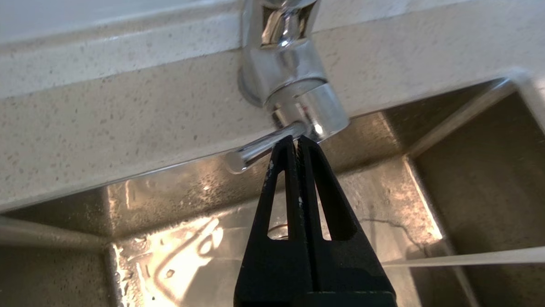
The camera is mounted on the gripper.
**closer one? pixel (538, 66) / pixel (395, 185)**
pixel (538, 66)

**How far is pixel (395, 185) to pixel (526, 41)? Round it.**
10 inches

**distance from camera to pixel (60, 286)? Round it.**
12 inches

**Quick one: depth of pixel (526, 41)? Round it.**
14 inches

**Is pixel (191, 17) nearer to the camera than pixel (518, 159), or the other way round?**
pixel (191, 17)

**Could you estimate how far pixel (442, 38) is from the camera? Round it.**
13 inches

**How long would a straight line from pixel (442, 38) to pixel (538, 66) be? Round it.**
4 inches

